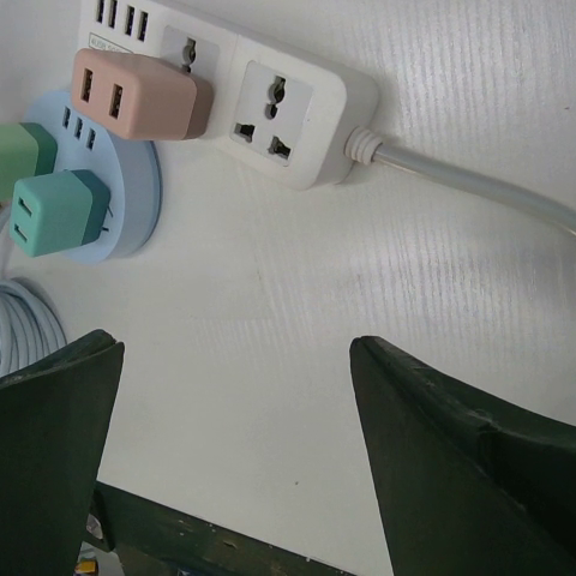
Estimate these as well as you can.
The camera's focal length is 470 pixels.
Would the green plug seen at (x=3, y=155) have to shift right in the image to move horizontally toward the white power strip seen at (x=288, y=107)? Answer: yes
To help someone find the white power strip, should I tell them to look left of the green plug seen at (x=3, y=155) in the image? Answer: no
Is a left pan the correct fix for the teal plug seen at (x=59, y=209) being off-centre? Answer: yes
